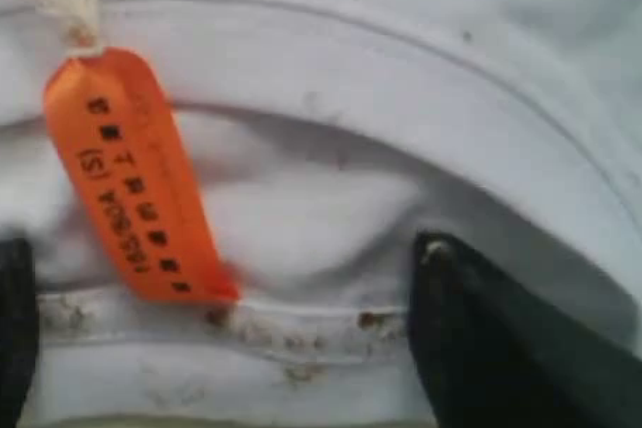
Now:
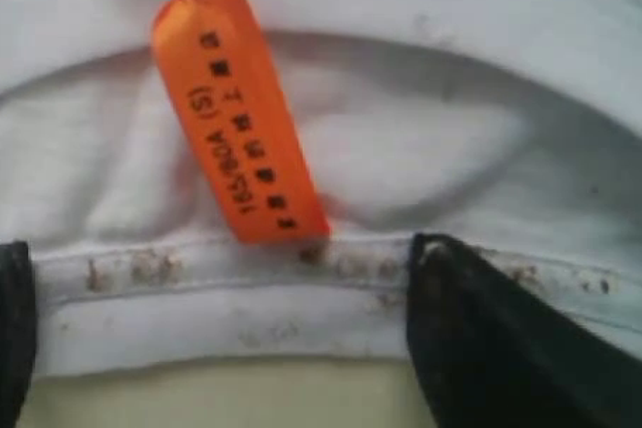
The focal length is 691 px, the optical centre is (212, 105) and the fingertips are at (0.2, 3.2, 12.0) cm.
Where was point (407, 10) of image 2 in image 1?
[298, 87]
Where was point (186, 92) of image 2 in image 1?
[75, 153]
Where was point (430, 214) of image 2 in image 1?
[328, 284]
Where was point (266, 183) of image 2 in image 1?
[159, 245]
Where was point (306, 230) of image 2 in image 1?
[204, 294]
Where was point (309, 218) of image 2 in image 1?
[207, 283]
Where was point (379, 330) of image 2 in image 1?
[286, 402]
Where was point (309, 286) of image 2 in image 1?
[217, 350]
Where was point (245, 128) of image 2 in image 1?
[137, 190]
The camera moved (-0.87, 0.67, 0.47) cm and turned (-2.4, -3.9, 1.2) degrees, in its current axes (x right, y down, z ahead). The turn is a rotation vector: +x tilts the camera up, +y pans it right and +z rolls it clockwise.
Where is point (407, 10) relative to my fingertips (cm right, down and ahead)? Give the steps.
In image 1: (298, 87)
Lens distortion: small
With the camera's turn undone = (298, 87) rotated by (2.4, 3.9, -1.2) degrees = (346, 55)
Disparity in x = 346 − 407 = -61 px
Pixels from centre = 346 − 212 = 134 px
Depth = (focal length × move right − pixels from centre × move ahead) ÷ disparity = (691 × (-0.87) − 134 × 0.47) ÷ (-61) = (-601.17 − 62.98) ÷ (-61) = -664.15 ÷ (-61) = 10.9 cm
Right of the camera = (x − centre x) × depth ÷ focal length = (407 − 212) × 10.9 ÷ 691 = 3.1 cm
Down from the camera = (y − centre y) × depth ÷ focal length = (10 − 105) × 10.9 ÷ 691 = -1.5 cm
Offset = (right, down, depth) − fingertips = (3.1, -1.5, 10.9) − (0.2, 3.2, 12.0) = (2.9, -4.7, -1.1) cm
Is that point where the fingertips would close? no
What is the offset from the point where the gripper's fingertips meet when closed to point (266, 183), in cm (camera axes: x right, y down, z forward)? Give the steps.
In image 1: (159, 245)
Lens distortion: small
With the camera's turn undone = (159, 245) rotated by (2.4, 3.9, -1.2) degrees = (209, 215)
Disparity in x = 209 − 266 = -57 px
Pixels from centre = 209 − 212 = -3 px
Depth = (focal length × move right − pixels from centre × move ahead) ÷ disparity = (691 × (-0.87) − (-3) × 0.47) ÷ (-57) = (-601.17 − (-1.41)) ÷ (-57) = -599.76 ÷ (-57) = 10.5 cm
Right of the camera = (x − centre x) × depth ÷ focal length = (266 − 212) × 10.5 ÷ 691 = 0.8 cm
Down from the camera = (y − centre y) × depth ÷ focal length = (183 − 105) × 10.5 ÷ 691 = 1.2 cm
Offset = (right, down, depth) − fingertips = (0.8, 1.2, 10.5) − (0.2, 3.2, 12.0) = (0.6, -2.0, -1.5) cm
Is that point where the fingertips would close? no
